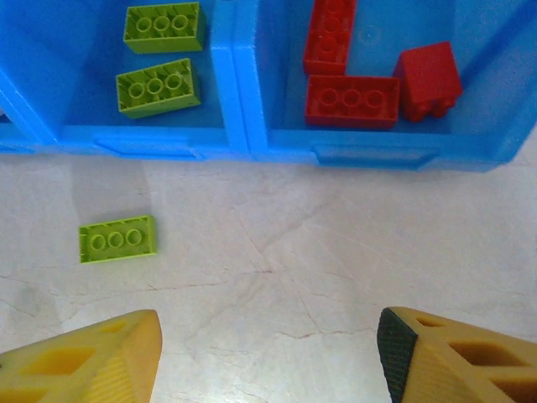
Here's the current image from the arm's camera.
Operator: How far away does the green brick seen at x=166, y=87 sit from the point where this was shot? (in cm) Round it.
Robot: 27 cm
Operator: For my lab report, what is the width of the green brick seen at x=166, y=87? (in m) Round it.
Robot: 0.04 m
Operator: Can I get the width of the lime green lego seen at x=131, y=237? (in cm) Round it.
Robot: 3 cm
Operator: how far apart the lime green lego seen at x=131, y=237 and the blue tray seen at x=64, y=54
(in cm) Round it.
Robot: 14 cm
